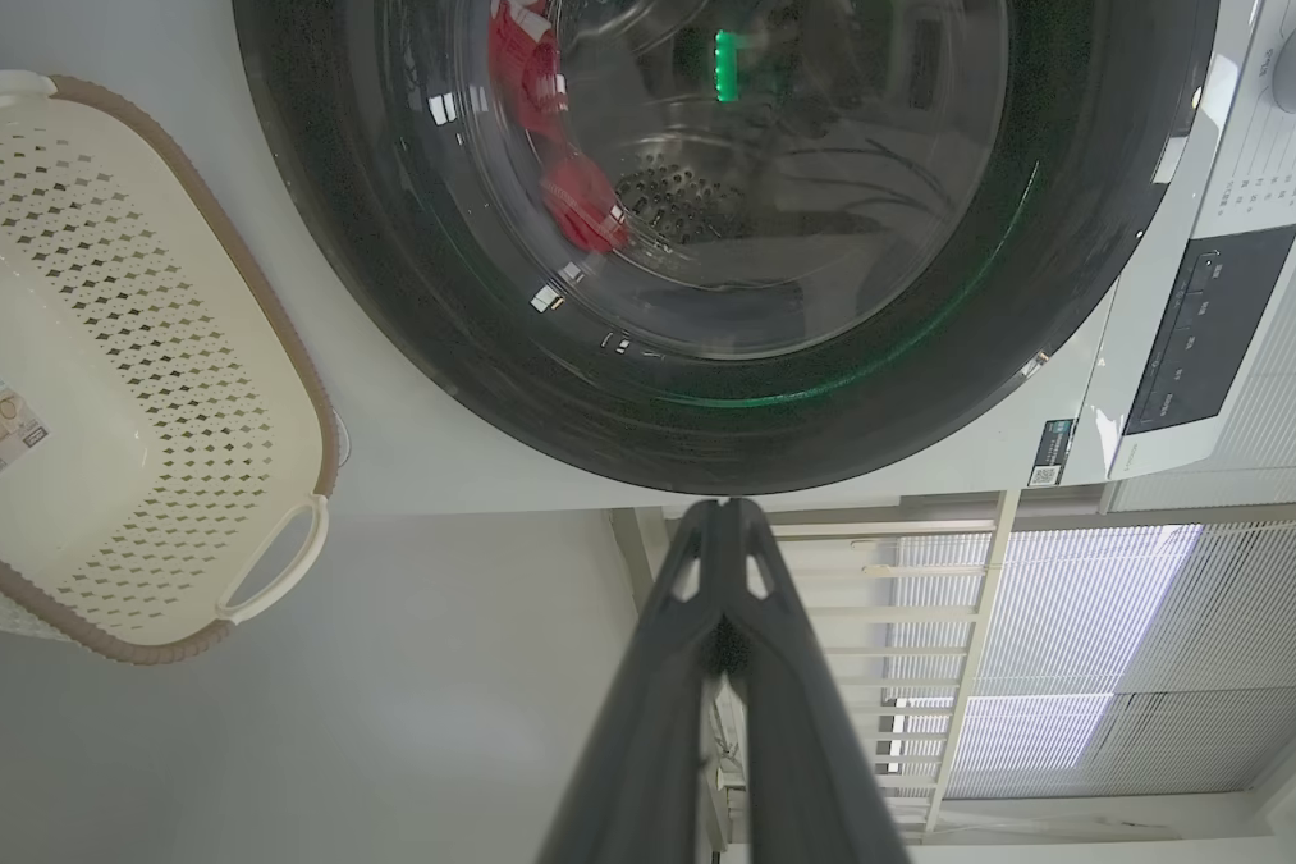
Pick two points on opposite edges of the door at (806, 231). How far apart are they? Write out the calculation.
Actual size ≈ 50.2 cm
Opposite edges: (310, 231), (1146, 231)
Size in the image = 1146 − 310 = 836 px
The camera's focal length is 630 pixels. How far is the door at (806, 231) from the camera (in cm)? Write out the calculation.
Depth = focal length × actual size ÷ size in the image = 630 × 50.2 ÷ 836 = 37.8 cm
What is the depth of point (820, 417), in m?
0.457
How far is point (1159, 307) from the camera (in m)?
0.420
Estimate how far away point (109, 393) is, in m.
0.440
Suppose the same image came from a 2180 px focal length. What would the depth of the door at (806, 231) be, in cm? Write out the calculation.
Depth = focal length × actual size ÷ size in the image = 2180 × 50.2 ÷ 836 = 130.9 cm
